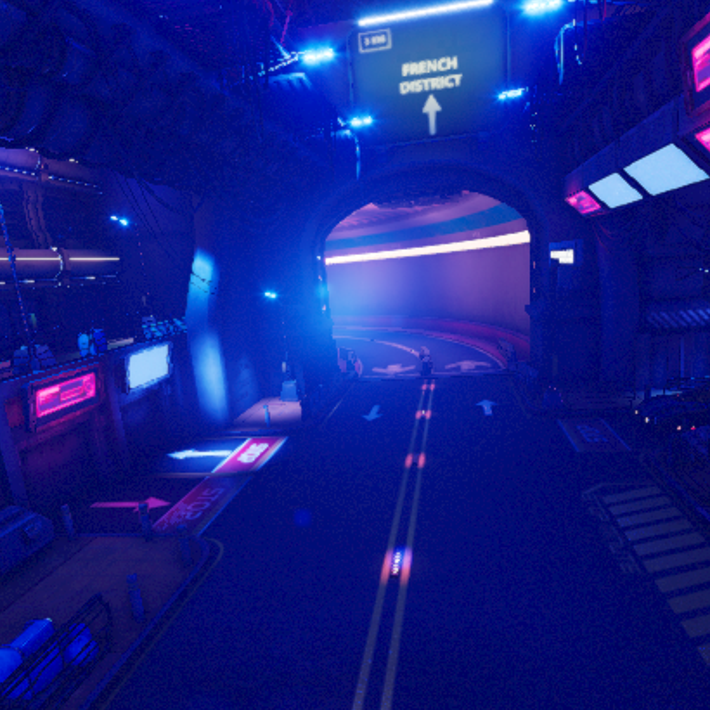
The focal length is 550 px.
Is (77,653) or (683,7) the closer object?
(77,653)

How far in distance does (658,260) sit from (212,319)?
21154 millimetres

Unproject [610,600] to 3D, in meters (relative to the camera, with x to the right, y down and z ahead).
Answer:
(5.36, 5.17, 11.17)

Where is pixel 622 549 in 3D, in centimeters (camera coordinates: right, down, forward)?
(651, 478, 1307)

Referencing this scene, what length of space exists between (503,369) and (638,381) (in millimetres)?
9077

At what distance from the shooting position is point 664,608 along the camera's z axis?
10.7 m

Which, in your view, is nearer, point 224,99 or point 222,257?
point 224,99

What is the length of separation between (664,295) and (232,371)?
2137cm

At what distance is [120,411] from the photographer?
22793 mm

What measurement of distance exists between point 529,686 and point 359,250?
59359 millimetres

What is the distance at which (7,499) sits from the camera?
52.0 feet

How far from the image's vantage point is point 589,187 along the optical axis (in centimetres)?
2350

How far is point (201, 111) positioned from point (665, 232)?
68.2ft

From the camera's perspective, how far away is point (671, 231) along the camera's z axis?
2562cm

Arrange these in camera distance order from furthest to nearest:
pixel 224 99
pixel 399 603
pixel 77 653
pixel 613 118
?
pixel 613 118 → pixel 224 99 → pixel 399 603 → pixel 77 653

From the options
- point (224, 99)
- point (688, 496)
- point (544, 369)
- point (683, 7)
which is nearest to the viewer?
point (683, 7)

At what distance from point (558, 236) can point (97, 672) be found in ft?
89.1

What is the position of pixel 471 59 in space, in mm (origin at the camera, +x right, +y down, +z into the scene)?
(5565, -13877, 27816)

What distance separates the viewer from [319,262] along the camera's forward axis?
1407 inches

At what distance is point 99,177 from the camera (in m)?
30.4

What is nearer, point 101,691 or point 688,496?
point 101,691

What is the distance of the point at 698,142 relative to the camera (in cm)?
1362

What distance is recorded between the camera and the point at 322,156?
28.5 metres
